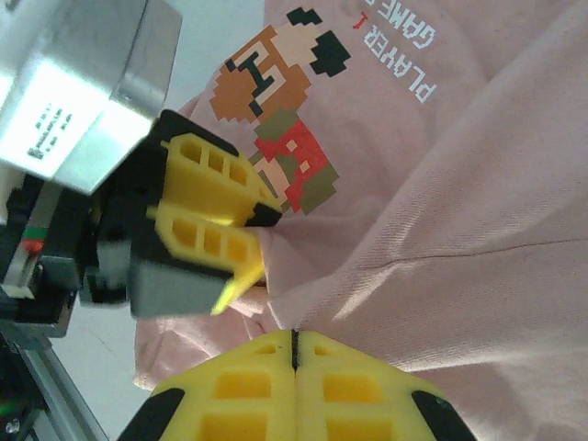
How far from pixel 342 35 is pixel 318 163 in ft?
0.320

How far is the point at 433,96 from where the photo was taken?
215 millimetres

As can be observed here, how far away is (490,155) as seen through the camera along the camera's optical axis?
170 millimetres

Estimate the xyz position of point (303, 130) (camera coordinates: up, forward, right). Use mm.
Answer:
(63, 252, 8)

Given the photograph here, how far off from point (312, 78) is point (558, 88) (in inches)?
5.74

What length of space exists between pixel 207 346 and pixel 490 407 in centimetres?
17.1

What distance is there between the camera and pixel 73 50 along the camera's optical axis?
0.071 meters

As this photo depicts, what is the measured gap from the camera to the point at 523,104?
0.569ft

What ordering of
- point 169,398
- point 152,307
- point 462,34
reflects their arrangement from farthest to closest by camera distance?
point 462,34 → point 152,307 → point 169,398

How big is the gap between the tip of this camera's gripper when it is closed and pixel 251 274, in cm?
6.1

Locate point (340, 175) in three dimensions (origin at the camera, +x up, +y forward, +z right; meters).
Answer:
(0.029, 0.233, 0.031)

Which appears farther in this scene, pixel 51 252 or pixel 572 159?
pixel 572 159

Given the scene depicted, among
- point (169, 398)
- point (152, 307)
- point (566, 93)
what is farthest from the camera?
point (566, 93)

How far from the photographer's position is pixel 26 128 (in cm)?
8.5

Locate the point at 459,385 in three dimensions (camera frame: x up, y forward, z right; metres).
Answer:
(-0.079, 0.171, 0.080)

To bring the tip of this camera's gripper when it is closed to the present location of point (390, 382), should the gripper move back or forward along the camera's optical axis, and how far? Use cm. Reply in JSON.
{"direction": "back", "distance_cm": 2.8}

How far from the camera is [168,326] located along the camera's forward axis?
264 mm

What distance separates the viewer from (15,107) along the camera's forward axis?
8.0 cm

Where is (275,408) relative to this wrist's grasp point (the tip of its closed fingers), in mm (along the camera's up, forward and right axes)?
(3, -36, -4)

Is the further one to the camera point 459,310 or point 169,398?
point 459,310

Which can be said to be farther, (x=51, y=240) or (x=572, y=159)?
(x=572, y=159)

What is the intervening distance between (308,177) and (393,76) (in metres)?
0.085

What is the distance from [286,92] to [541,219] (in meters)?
0.181

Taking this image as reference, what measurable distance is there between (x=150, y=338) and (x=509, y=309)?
0.236 meters

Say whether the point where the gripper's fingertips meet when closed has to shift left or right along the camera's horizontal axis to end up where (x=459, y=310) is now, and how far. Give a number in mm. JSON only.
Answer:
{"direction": "right", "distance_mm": 72}

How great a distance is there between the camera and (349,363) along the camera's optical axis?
73 mm

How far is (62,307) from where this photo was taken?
0.119 metres
